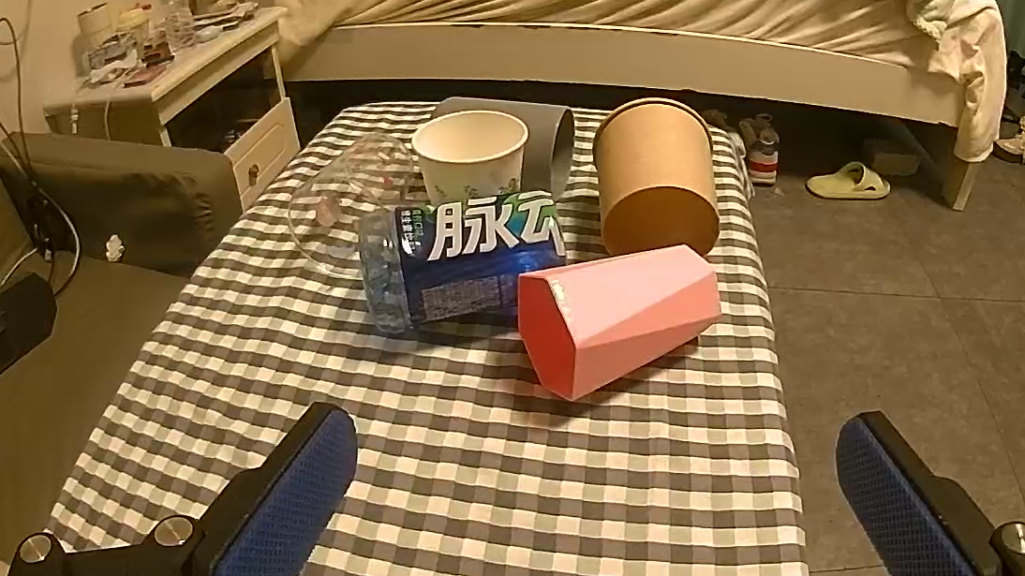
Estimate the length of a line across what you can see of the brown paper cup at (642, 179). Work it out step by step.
True span ≈ 7.3 cm
Opposite edges: (598, 184), (713, 173)
Apparent span = √((713 − 598)² + (184 − 173)²) = 116 px
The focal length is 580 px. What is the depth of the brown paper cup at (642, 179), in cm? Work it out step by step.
Distance = focal length × true span ÷ apparent span = 580 × 7.3 ÷ 116 = 36.5 cm
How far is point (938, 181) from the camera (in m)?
1.536
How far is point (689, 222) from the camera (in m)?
0.349
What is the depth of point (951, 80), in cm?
120.4
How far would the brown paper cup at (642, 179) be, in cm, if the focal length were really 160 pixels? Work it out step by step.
Distance = focal length × true span ÷ apparent span = 160 × 7.3 ÷ 116 = 10.1 cm
